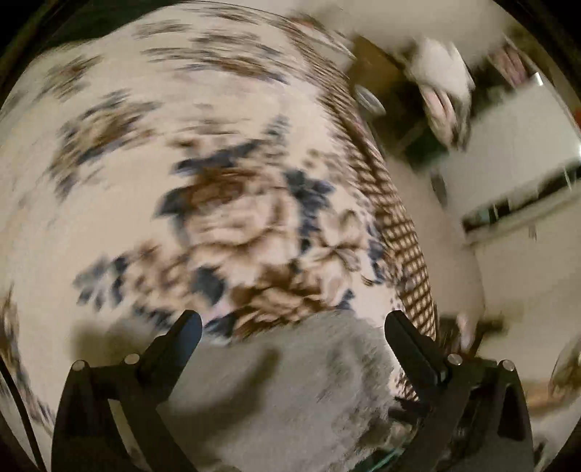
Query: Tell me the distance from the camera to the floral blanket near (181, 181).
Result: 26.4 cm
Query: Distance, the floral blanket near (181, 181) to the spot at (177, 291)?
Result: 14.5 cm
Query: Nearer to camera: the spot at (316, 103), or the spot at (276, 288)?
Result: The spot at (276, 288)
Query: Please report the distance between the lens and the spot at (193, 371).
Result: 19.7 cm
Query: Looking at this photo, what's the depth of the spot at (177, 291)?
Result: 22.2 cm
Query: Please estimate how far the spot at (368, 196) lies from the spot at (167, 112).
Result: 40.5 cm
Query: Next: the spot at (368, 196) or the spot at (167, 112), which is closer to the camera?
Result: The spot at (167, 112)
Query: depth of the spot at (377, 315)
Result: 33.8 cm
